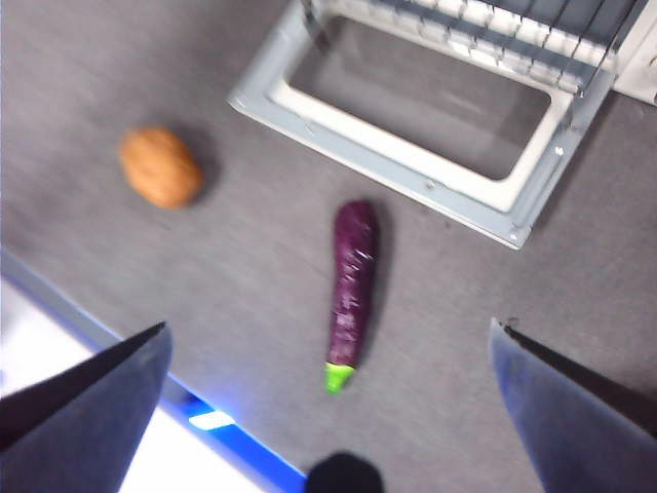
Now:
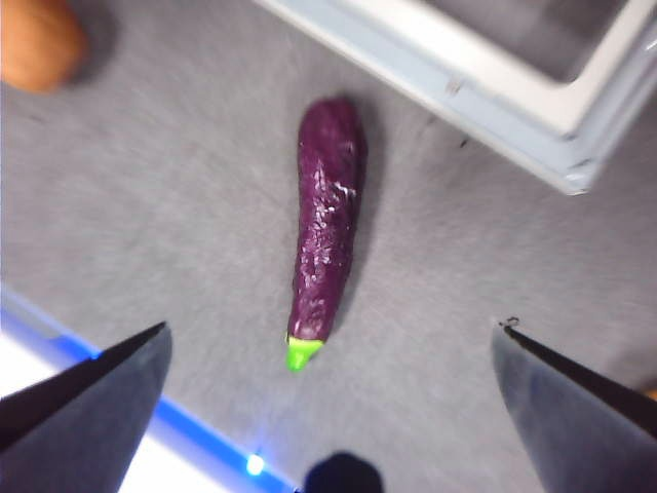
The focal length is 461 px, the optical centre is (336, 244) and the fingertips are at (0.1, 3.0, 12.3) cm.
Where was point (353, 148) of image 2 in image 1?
[369, 229]
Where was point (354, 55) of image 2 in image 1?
[368, 175]
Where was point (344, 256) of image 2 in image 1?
[365, 302]
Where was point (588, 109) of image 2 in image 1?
[518, 195]
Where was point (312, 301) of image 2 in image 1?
[343, 333]
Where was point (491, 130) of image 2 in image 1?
[458, 212]
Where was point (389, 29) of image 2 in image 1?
[388, 158]
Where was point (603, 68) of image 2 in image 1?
[525, 169]
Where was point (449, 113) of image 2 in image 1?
[428, 202]
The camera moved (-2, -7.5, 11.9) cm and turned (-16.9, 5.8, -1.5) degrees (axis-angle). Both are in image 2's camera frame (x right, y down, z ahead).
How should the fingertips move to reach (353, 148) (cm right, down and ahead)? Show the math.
Match in image 1: (369, 229)
Lens distortion: small
Corrected for the turn = (369, 229) rotated by (16.9, -5.8, 1.5) degrees = (325, 88)
Parallax in y = 88 − 148 = -60 px
Pixels from centre = 88 − 244 = -156 px
Depth = (focal length × move down − pixels from centre × move ahead) / parallax = (461 × (-7.5) − (-156) × 11.9) / (-60) = (-3457.5 − (-1856.4)) / (-60) = -1601.1 / (-60) = 26.7 cm
Right of the camera = (x − centre x) × depth / focal length = (353 − 336) × 26.7 / 461 = 1.0 cm
Down from the camera = (y − centre y) × depth / focal length = (148 − 244) × 26.7 / 461 = -5.6 cm
Offset = (right, down, depth) − fingertips = (1.0, -5.6, 26.7) − (0.1, 3.0, 12.3) = (0.9, -8.6, 14.4) cm
Between the fingers? no
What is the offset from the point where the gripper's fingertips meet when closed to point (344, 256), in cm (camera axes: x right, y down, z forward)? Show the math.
Match in image 1: (365, 302)
Lens distortion: small
Corrected for the turn = (365, 302) rotated by (16.9, -5.8, 1.5) degrees = (318, 165)
Parallax in y = 165 − 256 = -91 px
Pixels from centre = 165 − 244 = -79 px
Depth = (focal length × move down − pixels from centre × move ahead) / parallax = (461 × (-7.5) − (-79) × 11.9) / (-91) = (-3457.5 − (-940.1)) / (-91) = -2517.4 / (-91) = 27.7 cm
Right of the camera = (x − centre x) × depth / focal length = (344 − 336) × 27.7 / 461 = 0.5 cm
Down from the camera = (y − centre y) × depth / focal length = (256 − 244) × 27.7 / 461 = 0.7 cm
Offset = (right, down, depth) − fingertips = (0.5, 0.7, 27.7) − (0.1, 3.0, 12.3) = (0.4, -2.3, 15.4) cm
Between the fingers? no
